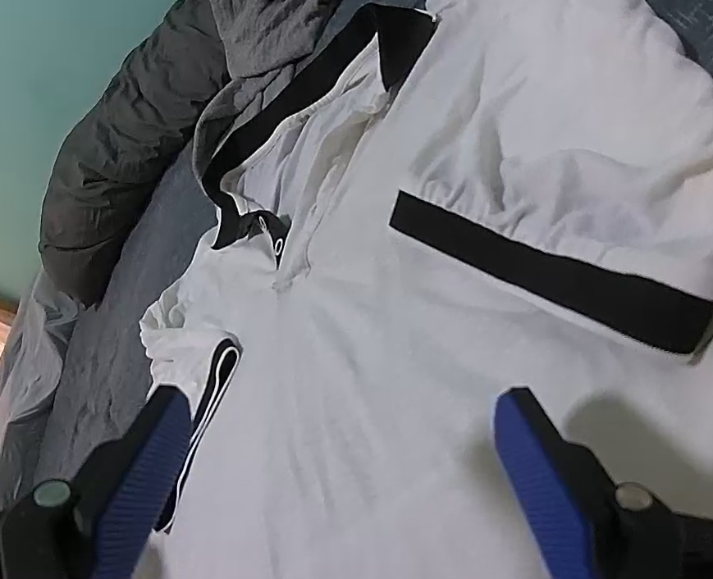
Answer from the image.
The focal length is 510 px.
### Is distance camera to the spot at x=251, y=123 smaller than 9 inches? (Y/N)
N.

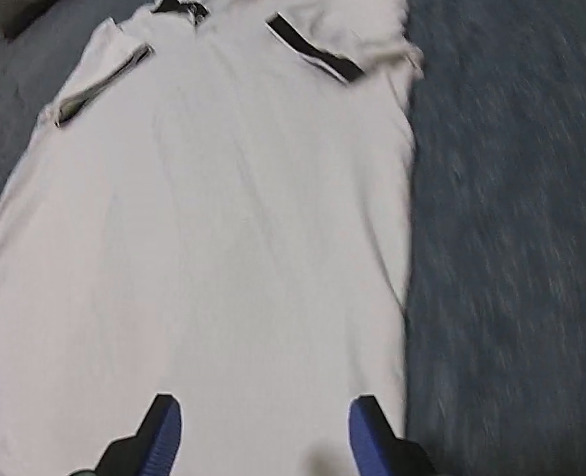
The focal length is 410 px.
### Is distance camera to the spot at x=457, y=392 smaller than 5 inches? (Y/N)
N.

